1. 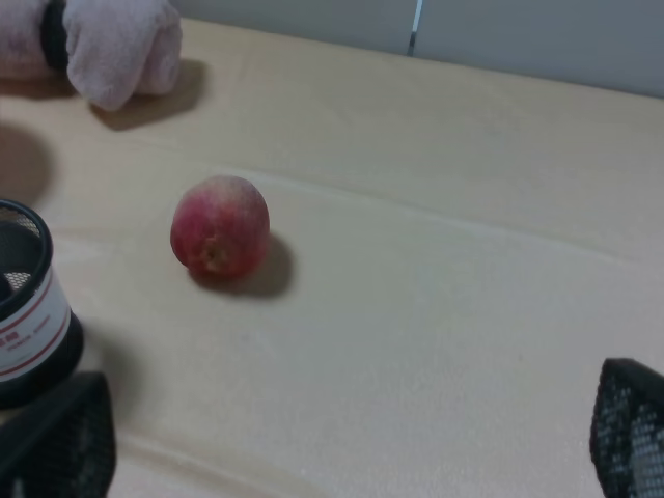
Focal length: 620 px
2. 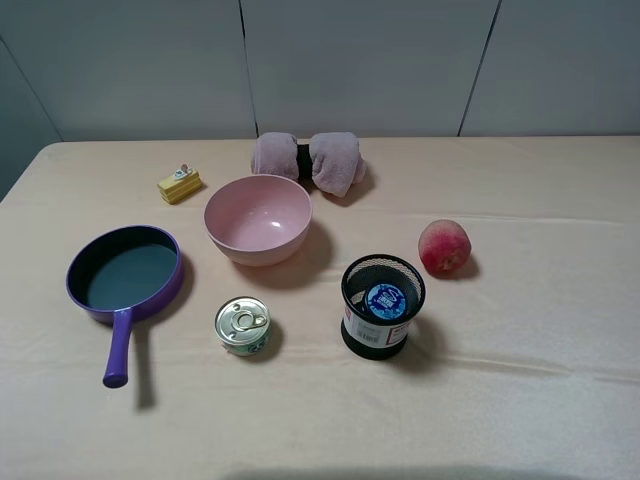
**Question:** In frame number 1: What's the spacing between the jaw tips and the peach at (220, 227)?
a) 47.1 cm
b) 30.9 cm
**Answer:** b

